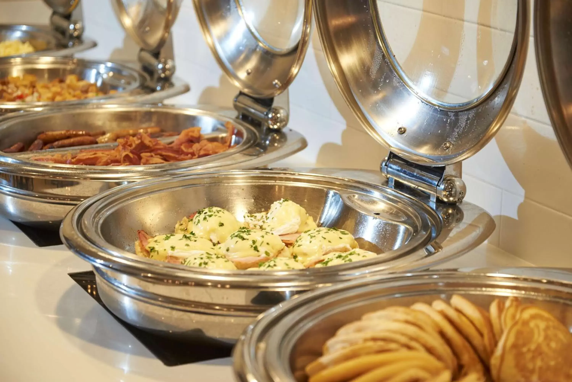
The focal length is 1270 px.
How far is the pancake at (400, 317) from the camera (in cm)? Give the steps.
Edges: (362, 315), (439, 330)
True size ≈ 6.9 cm
Size in pixels = sqrt((439 - 362)^2 + (330 - 315)^2) = 78 px
Distance = focal length * true size / size in pixels = 1270 * 6.9 / 78 = 112.3 cm
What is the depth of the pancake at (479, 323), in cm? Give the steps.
Edges: (454, 295), (495, 346)
True size ≈ 5.9 cm
Size in pixels = sqrt((495 - 454)^2 + (346 - 295)^2) = 65 px
Distance = focal length * true size / size in pixels = 1270 * 5.9 / 65 = 115.3 cm
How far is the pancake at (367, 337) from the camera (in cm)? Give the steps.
Edges: (323, 349), (424, 346)
True size ≈ 8.8 cm
Size in pixels = sqrt((424 - 323)^2 + (349 - 346)^2) = 101 px
Distance = focal length * true size / size in pixels = 1270 * 8.8 / 101 = 110.7 cm
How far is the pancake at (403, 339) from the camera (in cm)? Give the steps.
Edges: (327, 341), (457, 360)
True size ≈ 11.5 cm
Size in pixels = sqrt((457 - 327)^2 + (360 - 341)^2) = 131 px
Distance = focal length * true size / size in pixels = 1270 * 11.5 / 131 = 111.5 cm
